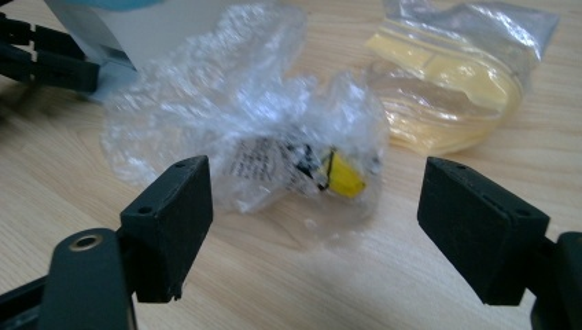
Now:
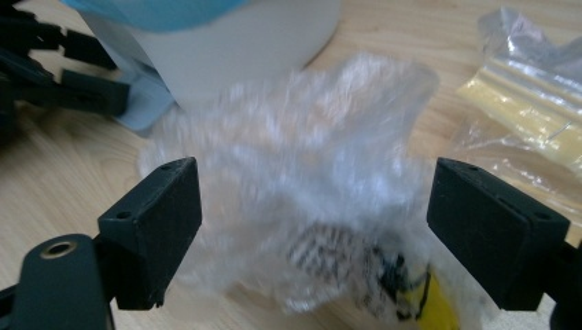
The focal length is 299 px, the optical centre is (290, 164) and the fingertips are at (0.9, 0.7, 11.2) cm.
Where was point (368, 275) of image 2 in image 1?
[288, 165]
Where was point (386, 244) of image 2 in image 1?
[294, 140]
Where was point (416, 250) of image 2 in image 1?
[319, 140]
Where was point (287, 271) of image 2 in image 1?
[234, 183]
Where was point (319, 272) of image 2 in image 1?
[255, 175]
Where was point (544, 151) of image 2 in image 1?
[420, 76]
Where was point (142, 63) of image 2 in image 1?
[108, 49]
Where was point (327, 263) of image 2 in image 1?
[258, 166]
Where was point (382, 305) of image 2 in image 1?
[304, 183]
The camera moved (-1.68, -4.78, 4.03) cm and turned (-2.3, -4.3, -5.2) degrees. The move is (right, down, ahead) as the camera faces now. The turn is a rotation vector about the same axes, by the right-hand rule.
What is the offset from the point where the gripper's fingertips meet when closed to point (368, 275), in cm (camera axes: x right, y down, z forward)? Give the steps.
Same point in image 1: (288, 165)
Lens distortion: small
Corrected for the turn = (288, 165) rotated by (2.3, 4.3, 5.2) degrees = (311, 154)
Parallax in y = 154 - 275 = -121 px
Pixels from centre = 154 - 164 = -10 px
Depth = (focal length × move down - pixels from centre × move ahead) / parallax = (299 × (-4.78) - (-10) × 4.03) / (-121) = (-1429.22 - (-40.3)) / (-121) = -1388.92 / (-121) = 11.5 cm
Right of the camera = (x - centre x) × depth / focal length = (368 - 290) × 11.5 / 299 = 3.0 cm
Down from the camera = (y - centre y) × depth / focal length = (275 - 164) × 11.5 / 299 = 4.3 cm
Offset = (right, down, depth) - fingertips = (3.0, 4.3, 11.5) - (0.9, 0.7, 11.2) = (2.1, 3.6, 0.3) cm
Would the fingertips close on that exact spot? no
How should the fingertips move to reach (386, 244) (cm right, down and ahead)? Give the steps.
Same point in image 1: (294, 140)
Lens distortion: small
Corrected for the turn = (294, 140) rotated by (2.3, 4.3, 5.2) degrees = (319, 129)
Parallax in y = 129 - 244 = -115 px
Pixels from centre = 129 - 164 = -35 px
Depth = (focal length × move down - pixels from centre × move ahead) / parallax = (299 × (-4.78) - (-35) × 4.03) / (-115) = (-1429.22 - (-141.05)) / (-115) = -1288.17 / (-115) = 11.2 cm
Right of the camera = (x - centre x) × depth / focal length = (386 - 290) × 11.2 / 299 = 3.6 cm
Down from the camera = (y - centre y) × depth / focal length = (244 - 164) × 11.2 / 299 = 3.0 cm
Offset = (right, down, depth) - fingertips = (3.6, 3.0, 11.2) - (0.9, 0.7, 11.2) = (2.7, 2.3, 0.0) cm
Would the fingertips close on that exact spot? no
